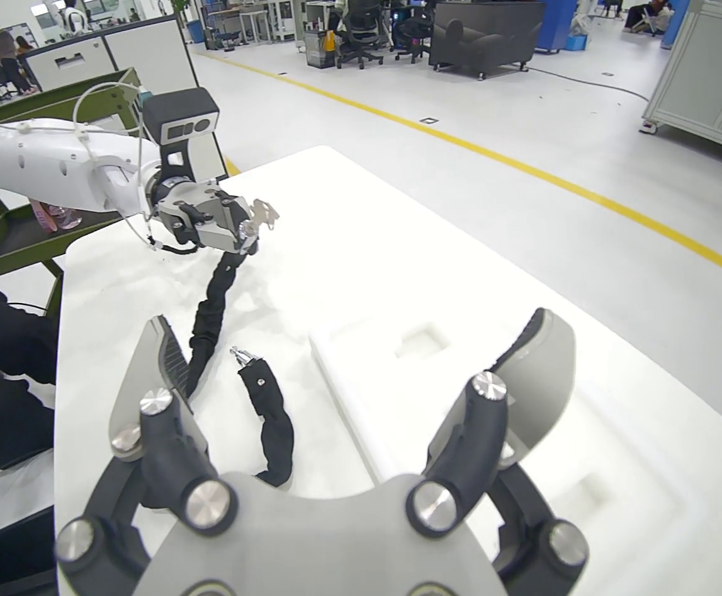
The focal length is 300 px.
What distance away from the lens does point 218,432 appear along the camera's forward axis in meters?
0.30

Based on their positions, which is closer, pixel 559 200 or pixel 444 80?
pixel 559 200

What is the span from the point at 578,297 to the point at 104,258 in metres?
1.48

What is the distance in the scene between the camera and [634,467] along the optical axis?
9.35 inches

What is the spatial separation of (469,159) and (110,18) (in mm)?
6019

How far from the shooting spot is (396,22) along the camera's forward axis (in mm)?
3728

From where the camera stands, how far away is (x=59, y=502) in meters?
0.25

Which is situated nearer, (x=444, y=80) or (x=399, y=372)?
(x=399, y=372)

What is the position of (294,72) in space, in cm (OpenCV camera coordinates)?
(-89.8, -303.0, 385.7)

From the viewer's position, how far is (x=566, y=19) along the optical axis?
3154 mm

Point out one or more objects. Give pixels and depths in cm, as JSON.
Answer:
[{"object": "green cart", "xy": [17, 228], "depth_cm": 86.1}]

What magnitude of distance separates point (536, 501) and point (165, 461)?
0.300ft

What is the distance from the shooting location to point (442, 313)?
0.34 m

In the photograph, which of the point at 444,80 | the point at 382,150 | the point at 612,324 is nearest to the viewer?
the point at 612,324

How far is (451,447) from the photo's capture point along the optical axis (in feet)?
0.23

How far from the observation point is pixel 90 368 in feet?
1.15

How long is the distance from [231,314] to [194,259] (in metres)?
0.15

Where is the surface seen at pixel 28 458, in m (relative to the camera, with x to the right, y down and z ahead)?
(-0.637, 0.309, 0.479)
